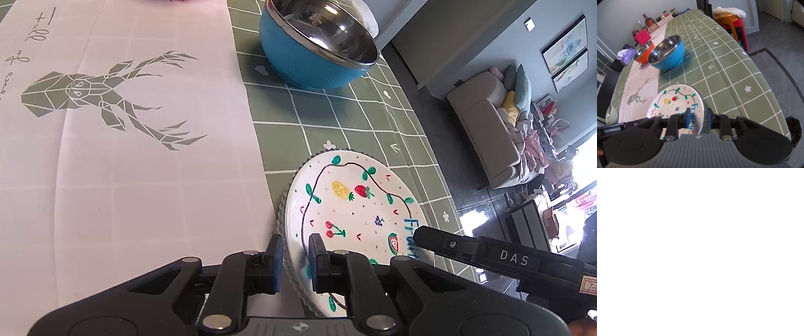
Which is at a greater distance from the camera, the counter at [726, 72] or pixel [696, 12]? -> pixel [696, 12]
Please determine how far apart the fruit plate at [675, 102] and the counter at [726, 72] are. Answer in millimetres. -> 130
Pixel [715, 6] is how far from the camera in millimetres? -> 855
